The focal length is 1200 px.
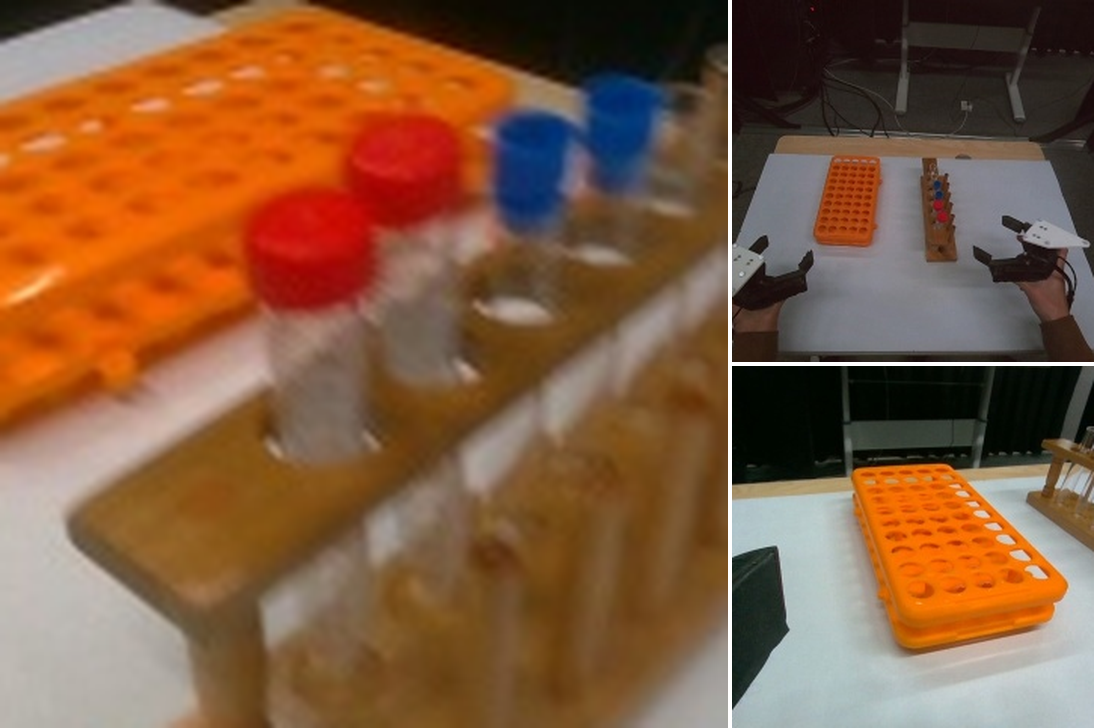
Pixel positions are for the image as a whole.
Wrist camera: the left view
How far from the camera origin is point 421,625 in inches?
10.55

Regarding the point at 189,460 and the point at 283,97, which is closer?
the point at 189,460

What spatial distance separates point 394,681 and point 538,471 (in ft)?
0.259

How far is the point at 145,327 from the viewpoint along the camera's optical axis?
0.367 meters

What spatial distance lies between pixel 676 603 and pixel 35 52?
18.74 inches

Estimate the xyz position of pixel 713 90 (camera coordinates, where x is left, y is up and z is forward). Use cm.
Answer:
(-8.4, 6.5, 28.8)

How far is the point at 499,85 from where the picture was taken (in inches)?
17.51

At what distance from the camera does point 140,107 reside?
0.444 meters

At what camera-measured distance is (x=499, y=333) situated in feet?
0.779

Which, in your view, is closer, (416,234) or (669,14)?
(416,234)

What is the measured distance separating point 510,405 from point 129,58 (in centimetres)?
44.3

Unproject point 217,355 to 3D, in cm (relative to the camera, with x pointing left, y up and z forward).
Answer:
(4.7, 0.2, 38.8)

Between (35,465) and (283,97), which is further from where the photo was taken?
(283,97)

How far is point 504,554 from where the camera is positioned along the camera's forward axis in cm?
20.4

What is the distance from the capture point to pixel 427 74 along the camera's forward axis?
46.1 cm

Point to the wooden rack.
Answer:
[504,575]

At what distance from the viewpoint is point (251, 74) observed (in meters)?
0.468

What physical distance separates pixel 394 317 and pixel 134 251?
0.156 m
